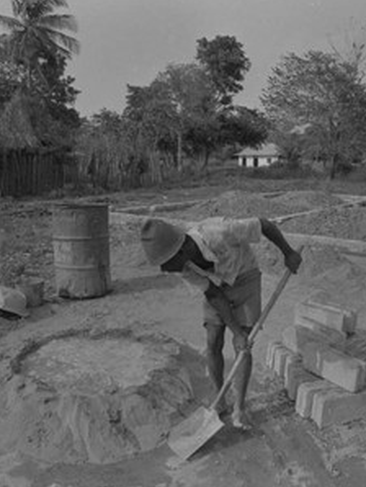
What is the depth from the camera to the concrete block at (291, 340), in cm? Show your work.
Opposite edges: (290, 326), (294, 352)
Real size across the line of sight ≈ 20.9 cm
Size in pixels = √((294 − 290)² + (352 − 326)²) = 26 px
Focal length ≈ 440 px
Distance = focal length × real size / size in pixels = 440 × 20.9 / 26 = 353.7 cm
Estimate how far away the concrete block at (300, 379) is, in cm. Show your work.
Opposite edges: (288, 398), (313, 374)
Real size across the line of sight ≈ 23.5 cm
Size in pixels = √((313 − 288)² + (398 − 374)²) = 35 px
Distance = focal length × real size / size in pixels = 440 × 23.5 / 35 = 295.4 cm
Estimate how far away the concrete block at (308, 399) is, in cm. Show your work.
Opposite edges: (322, 380), (298, 414)
Real size across the line of sight ≈ 26.5 cm
Size in pixels = √((322 − 298)² + (414 − 380)²) = 42 px
Distance = focal length × real size / size in pixels = 440 × 26.5 / 42 = 277.6 cm
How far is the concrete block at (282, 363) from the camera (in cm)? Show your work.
Opposite edges: (284, 346), (281, 377)
Real size across the line of sight ≈ 22.7 cm
Size in pixels = √((284 − 281)² + (377 − 346)²) = 31 px
Distance = focal length × real size / size in pixels = 440 × 22.7 / 31 = 322.2 cm
